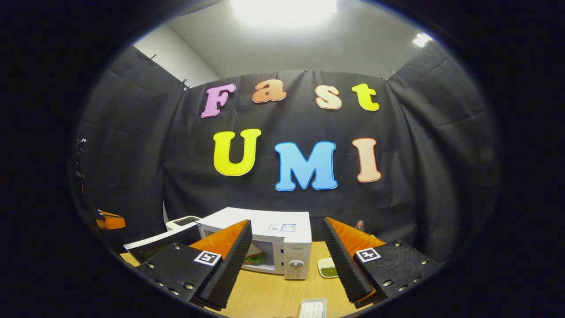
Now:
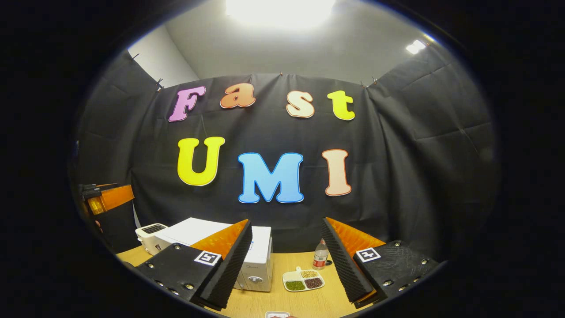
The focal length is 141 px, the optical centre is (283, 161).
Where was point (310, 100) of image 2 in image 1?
[336, 94]
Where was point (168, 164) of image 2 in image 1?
[203, 157]
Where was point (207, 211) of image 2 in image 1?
[244, 200]
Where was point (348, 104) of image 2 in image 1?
[371, 96]
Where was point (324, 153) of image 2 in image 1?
[354, 142]
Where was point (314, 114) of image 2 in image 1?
[341, 106]
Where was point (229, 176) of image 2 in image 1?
[266, 165]
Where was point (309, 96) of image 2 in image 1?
[335, 90]
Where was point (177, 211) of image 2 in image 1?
[213, 201]
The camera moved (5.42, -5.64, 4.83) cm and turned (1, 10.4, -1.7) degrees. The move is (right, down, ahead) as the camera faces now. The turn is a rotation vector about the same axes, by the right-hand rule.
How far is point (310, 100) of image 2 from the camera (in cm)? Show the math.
Match in image 1: (336, 94)
Lens distortion: too large to triangulate
Estimated depth ≈ 83.0 cm
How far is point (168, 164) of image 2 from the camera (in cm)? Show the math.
Match in image 1: (203, 157)
Lens distortion: too large to triangulate
Estimated depth ≈ 65.9 cm
